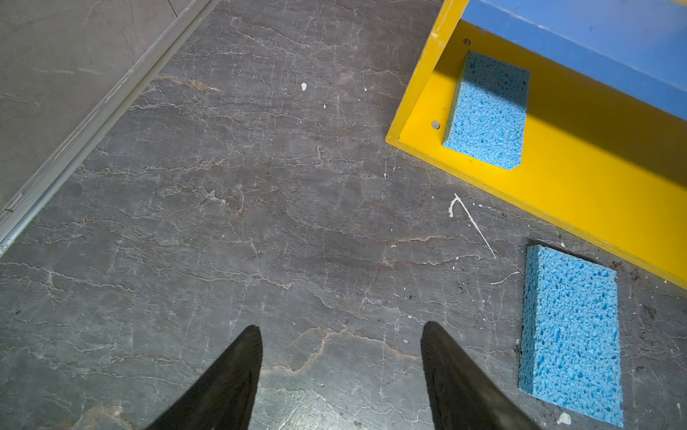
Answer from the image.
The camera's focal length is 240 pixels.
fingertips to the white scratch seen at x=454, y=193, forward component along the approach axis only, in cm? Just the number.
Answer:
16.8
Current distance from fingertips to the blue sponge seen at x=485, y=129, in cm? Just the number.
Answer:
24.5
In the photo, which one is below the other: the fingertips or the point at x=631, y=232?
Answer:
the fingertips
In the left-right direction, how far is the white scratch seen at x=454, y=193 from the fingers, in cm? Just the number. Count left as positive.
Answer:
-12.0
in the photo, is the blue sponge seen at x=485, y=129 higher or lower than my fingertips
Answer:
higher
